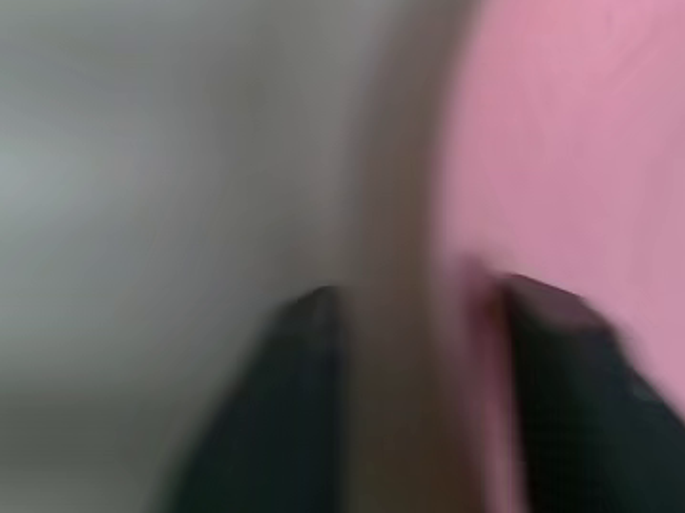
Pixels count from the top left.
- depth order the spot at <514, 388> vs the spot at <260, 29> - farther: the spot at <260, 29>
- depth order the spot at <443, 370> vs the spot at <306, 147> - farther: the spot at <306, 147>
- depth to the spot at <441, 250>: 9.8 cm
- camera depth of the spot at <304, 185>: 10.7 cm
- distance from camera to the spot at <224, 107>: 11.1 cm
